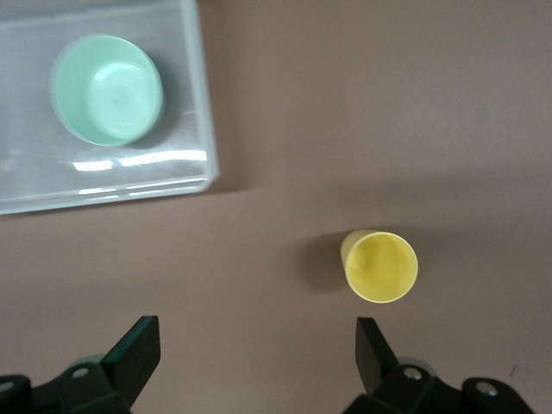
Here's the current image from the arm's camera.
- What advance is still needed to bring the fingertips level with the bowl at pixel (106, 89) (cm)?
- Approximately 25.9 cm.
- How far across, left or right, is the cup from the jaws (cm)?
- Estimate: 13.1 cm right.
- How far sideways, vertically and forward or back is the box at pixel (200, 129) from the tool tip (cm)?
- Travel 8.7 cm left, 14.0 cm up and 26.0 cm forward.
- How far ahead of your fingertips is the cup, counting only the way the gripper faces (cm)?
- About 23.2 cm, forward only.
